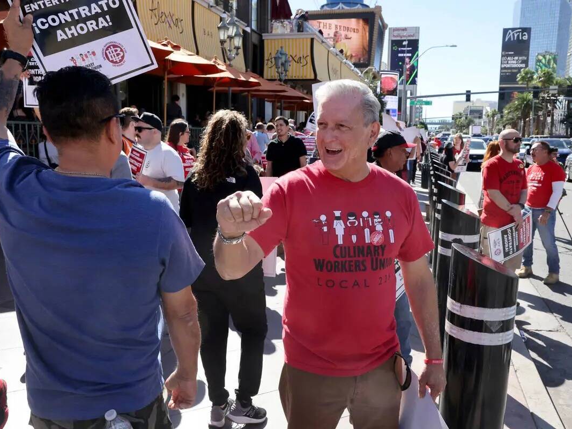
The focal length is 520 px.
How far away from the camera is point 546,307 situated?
6142mm

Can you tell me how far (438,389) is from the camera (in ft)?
7.69

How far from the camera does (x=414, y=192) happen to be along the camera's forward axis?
2453 millimetres

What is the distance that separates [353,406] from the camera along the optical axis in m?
2.25

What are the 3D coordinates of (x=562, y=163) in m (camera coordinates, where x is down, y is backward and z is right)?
(-2.70, -27.17, 14.58)

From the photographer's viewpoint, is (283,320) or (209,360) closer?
(283,320)

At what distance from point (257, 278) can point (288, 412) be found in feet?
3.64

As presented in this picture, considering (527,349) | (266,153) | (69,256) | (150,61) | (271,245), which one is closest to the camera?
(69,256)

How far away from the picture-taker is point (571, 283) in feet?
23.2

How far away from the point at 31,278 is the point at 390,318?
1456mm

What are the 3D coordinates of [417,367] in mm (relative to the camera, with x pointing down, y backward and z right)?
(1291, -4364, 1108)

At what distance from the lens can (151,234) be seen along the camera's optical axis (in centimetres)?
164

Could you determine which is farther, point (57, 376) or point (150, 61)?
point (150, 61)

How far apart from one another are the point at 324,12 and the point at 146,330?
82.1 meters

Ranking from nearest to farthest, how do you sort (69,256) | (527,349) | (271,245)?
1. (69,256)
2. (271,245)
3. (527,349)

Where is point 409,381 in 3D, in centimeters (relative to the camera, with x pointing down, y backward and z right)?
(74, -228, 55)

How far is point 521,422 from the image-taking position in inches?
143

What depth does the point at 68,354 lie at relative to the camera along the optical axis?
1.67m

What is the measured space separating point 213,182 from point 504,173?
12.8 ft

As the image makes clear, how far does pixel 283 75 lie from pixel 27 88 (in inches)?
711

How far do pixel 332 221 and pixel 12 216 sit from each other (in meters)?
1.17

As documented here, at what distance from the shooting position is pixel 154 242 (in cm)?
165

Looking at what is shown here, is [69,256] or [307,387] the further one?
[307,387]
